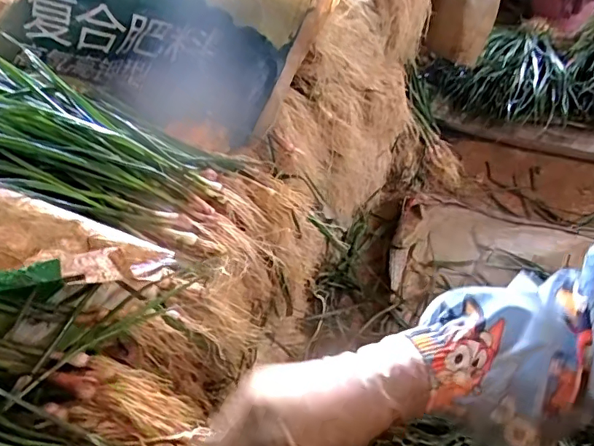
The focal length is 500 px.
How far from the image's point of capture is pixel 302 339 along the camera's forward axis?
838 mm

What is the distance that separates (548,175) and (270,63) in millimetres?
823

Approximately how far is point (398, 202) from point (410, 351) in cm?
79.9

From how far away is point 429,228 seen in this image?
1.046m

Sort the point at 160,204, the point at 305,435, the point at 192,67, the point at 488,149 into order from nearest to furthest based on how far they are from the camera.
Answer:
the point at 305,435 < the point at 160,204 < the point at 192,67 < the point at 488,149

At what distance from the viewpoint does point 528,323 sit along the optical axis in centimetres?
31.3

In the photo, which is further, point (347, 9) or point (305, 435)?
point (347, 9)

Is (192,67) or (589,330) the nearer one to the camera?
(589,330)

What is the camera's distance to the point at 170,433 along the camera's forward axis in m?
0.418

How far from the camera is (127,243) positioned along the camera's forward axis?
0.451 metres

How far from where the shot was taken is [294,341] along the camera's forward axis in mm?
828

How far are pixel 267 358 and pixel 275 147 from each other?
0.336 meters

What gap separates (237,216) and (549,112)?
1006 mm

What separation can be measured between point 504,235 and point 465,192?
14.4cm

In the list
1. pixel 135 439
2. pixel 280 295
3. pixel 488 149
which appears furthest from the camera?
pixel 488 149

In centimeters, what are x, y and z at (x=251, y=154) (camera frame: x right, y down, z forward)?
(-6.5, -9.8, 70.8)

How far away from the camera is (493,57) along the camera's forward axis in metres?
1.297

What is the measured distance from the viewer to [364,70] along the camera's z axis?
87.6 cm

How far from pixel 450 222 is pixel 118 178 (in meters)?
0.743

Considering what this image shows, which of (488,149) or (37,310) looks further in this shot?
(488,149)

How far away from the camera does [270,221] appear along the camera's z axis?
0.580 metres

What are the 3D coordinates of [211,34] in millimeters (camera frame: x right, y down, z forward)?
(-129, -285, 749)

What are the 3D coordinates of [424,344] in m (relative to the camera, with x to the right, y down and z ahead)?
(0.080, 0.076, 0.317)
